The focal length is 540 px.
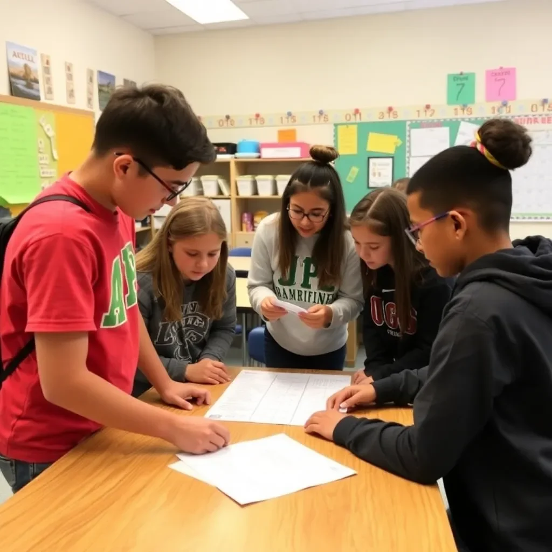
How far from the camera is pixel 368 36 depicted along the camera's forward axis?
4.75 metres

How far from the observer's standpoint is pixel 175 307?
159 centimetres

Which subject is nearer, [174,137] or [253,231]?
[174,137]

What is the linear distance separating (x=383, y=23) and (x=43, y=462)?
183 inches

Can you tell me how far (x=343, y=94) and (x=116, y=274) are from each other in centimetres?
422

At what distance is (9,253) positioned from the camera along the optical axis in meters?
0.98

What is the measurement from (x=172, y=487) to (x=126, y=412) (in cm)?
17

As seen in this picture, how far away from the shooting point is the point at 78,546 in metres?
0.82

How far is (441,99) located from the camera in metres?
4.68

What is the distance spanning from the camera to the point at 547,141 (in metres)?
4.52

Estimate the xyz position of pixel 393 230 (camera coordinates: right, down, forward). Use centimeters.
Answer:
(35, -13, 160)

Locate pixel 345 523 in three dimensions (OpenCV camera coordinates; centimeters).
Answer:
(11, 40, 88)

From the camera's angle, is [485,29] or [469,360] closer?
[469,360]

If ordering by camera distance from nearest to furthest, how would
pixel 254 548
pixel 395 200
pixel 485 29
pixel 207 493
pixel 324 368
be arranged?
pixel 254 548 → pixel 207 493 → pixel 395 200 → pixel 324 368 → pixel 485 29

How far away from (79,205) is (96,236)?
0.08m

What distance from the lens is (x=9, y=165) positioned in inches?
134

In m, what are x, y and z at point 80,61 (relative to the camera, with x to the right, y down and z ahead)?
(-1.51, -1.66, 4.18)

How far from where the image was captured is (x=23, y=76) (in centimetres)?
358

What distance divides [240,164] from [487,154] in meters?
4.18

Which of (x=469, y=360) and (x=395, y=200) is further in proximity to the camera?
(x=395, y=200)

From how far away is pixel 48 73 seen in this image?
3822mm

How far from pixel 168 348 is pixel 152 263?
0.26m

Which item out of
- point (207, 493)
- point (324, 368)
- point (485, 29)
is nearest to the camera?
point (207, 493)
